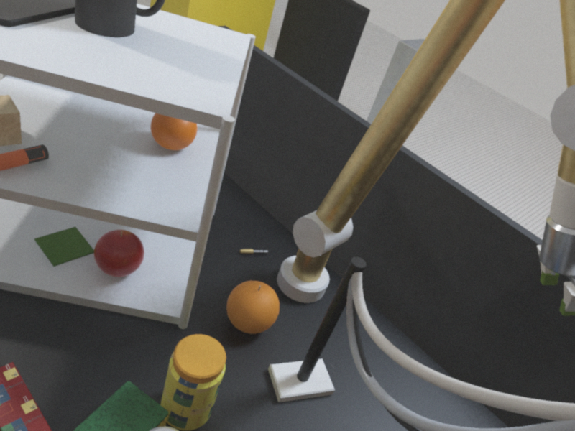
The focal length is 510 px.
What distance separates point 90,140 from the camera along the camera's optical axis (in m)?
0.766

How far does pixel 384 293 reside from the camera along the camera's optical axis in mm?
1056

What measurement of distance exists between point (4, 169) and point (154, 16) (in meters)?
0.304

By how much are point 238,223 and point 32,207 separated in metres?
0.369

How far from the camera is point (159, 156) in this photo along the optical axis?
2.565ft

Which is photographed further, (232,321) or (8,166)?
(232,321)

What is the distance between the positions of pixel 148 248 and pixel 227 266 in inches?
5.56

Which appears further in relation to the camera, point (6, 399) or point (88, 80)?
point (6, 399)

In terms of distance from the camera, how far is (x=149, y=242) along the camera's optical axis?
34.67 inches

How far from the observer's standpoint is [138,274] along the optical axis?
0.817 metres

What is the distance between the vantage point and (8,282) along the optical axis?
2.427 ft

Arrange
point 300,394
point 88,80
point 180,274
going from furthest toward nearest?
point 180,274
point 300,394
point 88,80

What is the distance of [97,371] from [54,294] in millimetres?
143

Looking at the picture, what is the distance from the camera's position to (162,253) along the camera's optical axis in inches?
34.15

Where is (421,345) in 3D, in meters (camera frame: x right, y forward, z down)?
(0.272, 1.026, 0.263)

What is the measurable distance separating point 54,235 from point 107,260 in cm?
13.7

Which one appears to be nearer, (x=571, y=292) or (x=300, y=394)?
(x=571, y=292)

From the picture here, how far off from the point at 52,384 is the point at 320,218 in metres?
0.442

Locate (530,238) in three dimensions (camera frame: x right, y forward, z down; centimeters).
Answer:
(38.9, 81.1, 3.6)

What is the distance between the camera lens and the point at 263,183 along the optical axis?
1231 millimetres

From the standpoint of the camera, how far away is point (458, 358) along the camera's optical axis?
97.0 centimetres

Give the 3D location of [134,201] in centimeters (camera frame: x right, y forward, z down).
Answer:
(-20.7, 68.4, -1.9)

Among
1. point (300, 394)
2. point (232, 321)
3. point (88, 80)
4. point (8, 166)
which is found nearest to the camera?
point (88, 80)
